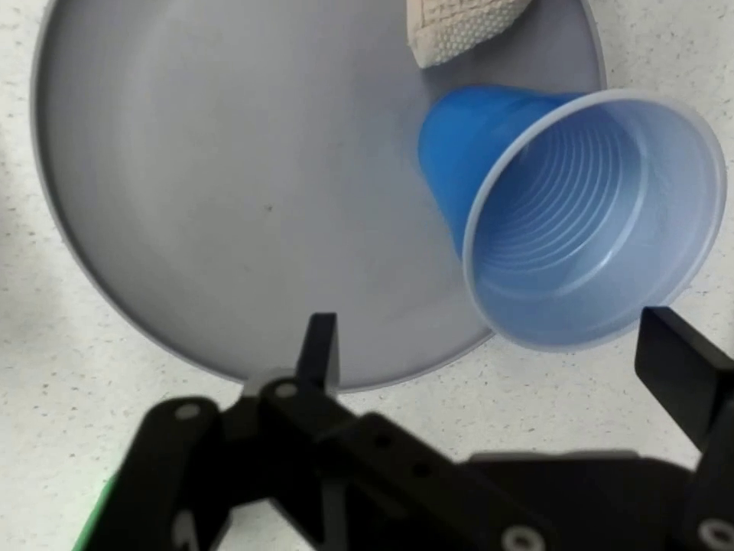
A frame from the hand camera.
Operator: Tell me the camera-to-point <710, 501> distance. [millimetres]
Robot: Point <710, 501> is at a depth of 73 millimetres.
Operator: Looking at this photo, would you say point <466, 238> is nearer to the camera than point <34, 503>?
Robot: Yes.
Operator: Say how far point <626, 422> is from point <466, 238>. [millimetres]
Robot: The distance of point <626, 422> from point <466, 238> is about 298 millimetres.
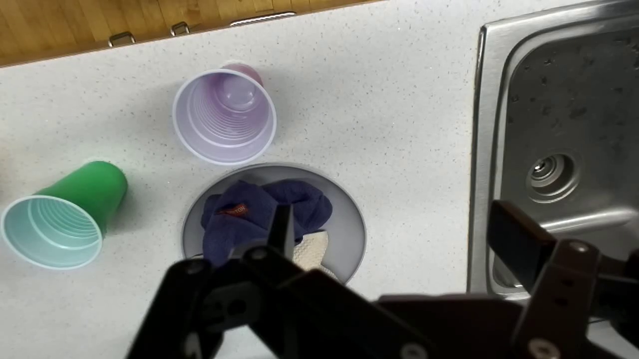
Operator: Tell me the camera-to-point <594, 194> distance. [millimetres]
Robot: Point <594, 194> is at a depth of 729 millimetres.
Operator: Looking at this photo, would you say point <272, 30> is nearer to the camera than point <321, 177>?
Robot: Yes.
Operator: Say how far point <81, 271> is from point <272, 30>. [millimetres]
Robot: The distance of point <81, 271> from point <272, 30> is about 445 millimetres.
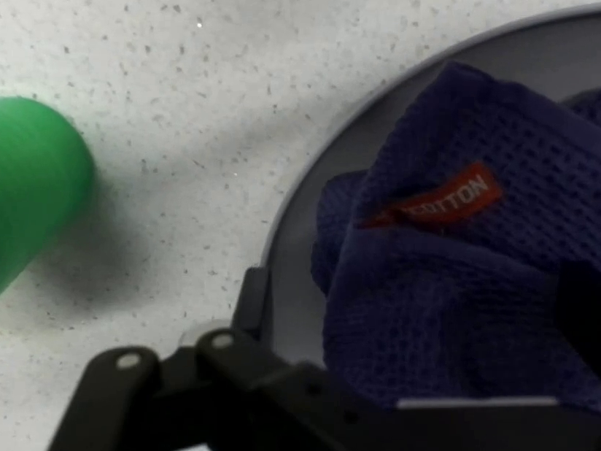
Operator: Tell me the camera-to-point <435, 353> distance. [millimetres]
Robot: Point <435, 353> is at a depth of 161 millimetres.
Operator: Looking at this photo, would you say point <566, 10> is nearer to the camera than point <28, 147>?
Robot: Yes.
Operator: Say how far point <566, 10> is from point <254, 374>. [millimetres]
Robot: The distance of point <566, 10> from point <254, 374> is about 145 millimetres.
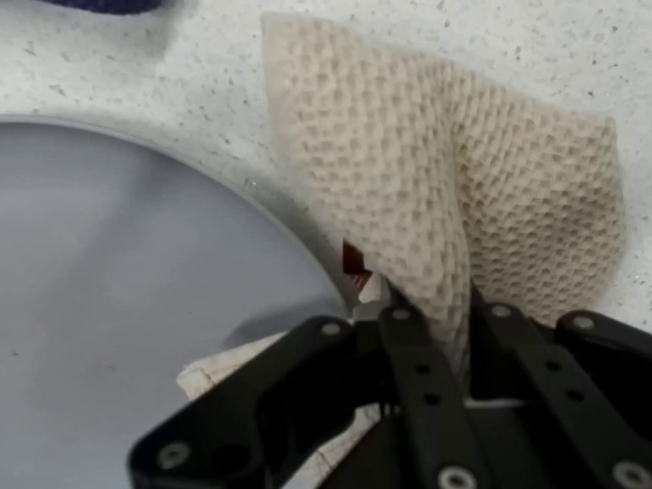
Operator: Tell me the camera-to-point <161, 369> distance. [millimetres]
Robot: Point <161, 369> is at a depth of 249 millimetres.
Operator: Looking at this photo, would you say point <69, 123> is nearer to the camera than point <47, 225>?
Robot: Yes.
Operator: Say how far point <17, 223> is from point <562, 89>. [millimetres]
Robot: The distance of point <17, 223> from point <562, 89> is about 228 millimetres.
